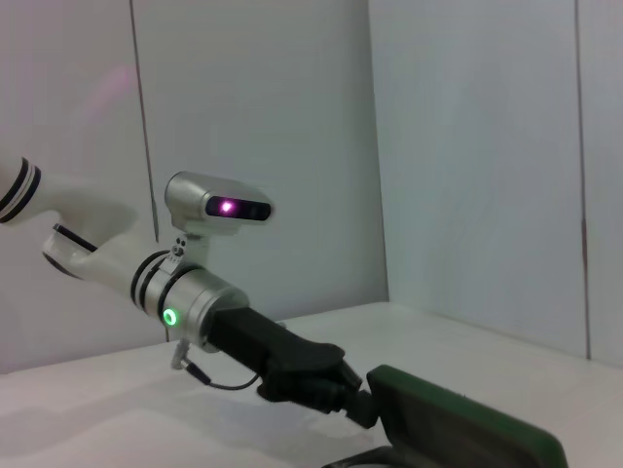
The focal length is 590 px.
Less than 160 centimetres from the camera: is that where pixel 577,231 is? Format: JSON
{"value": true}
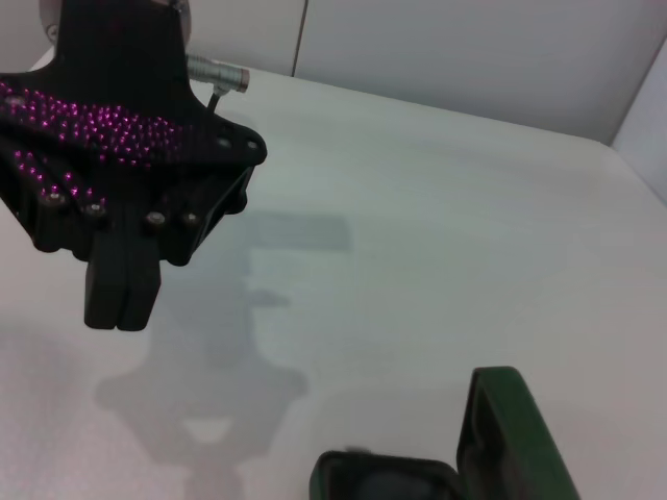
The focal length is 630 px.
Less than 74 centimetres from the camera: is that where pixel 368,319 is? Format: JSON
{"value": true}
